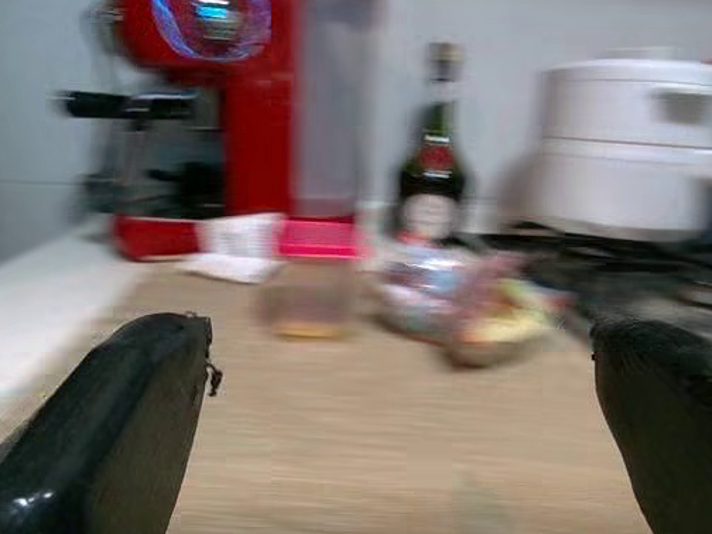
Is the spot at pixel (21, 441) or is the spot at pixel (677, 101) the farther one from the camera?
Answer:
spot at pixel (677, 101)
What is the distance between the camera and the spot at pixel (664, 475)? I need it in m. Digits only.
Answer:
0.078
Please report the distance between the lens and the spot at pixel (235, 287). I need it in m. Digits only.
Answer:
0.466
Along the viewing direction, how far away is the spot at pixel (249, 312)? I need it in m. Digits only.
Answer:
0.408
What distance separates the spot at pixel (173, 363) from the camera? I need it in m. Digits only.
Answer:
0.081
